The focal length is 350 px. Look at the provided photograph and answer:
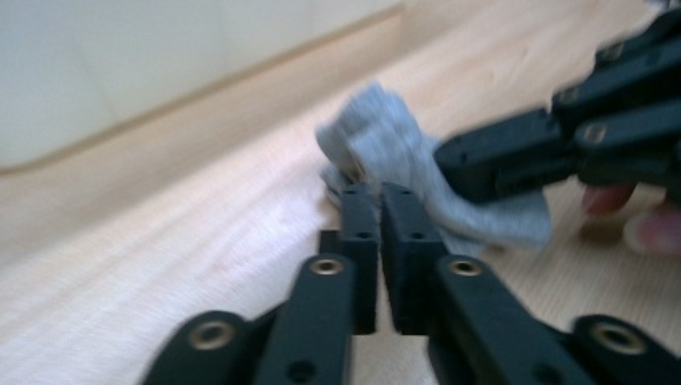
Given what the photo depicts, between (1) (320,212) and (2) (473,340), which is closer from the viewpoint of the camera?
(2) (473,340)

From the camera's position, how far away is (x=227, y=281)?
0.124m

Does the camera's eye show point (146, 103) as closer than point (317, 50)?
Yes

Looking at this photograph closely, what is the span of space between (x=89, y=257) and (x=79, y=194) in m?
0.030

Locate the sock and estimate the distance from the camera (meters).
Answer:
[386, 140], 0.110 meters

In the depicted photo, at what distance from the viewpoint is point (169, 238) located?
0.429ft

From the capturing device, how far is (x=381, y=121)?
4.35 inches

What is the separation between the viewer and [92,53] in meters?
0.127

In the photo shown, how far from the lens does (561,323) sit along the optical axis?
126 mm

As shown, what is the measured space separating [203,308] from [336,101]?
12.2 centimetres

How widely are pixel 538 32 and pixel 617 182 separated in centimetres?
21.8

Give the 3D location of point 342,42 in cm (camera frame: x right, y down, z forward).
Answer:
(0.1, -9.7, 22.4)

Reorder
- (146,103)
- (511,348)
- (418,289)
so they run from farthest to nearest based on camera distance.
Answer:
(146,103), (418,289), (511,348)

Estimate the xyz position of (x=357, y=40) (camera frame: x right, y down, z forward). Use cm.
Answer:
(1.1, -9.9, 22.7)

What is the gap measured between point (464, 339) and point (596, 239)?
135 mm

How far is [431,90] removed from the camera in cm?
20.4

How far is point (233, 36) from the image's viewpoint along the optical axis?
0.543ft

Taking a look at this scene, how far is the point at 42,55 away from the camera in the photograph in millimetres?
117
